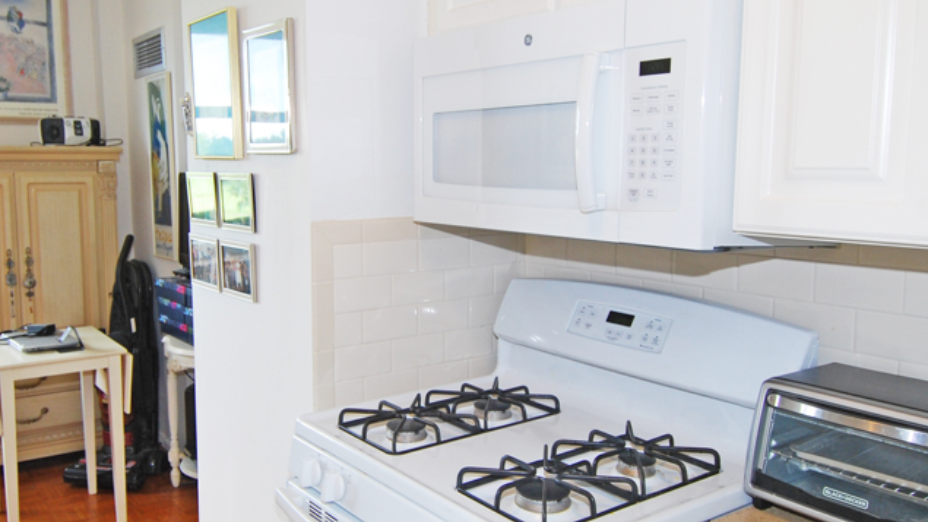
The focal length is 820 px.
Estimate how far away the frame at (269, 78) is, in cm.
182.6
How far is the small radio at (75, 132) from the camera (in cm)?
405.3
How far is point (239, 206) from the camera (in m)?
2.021
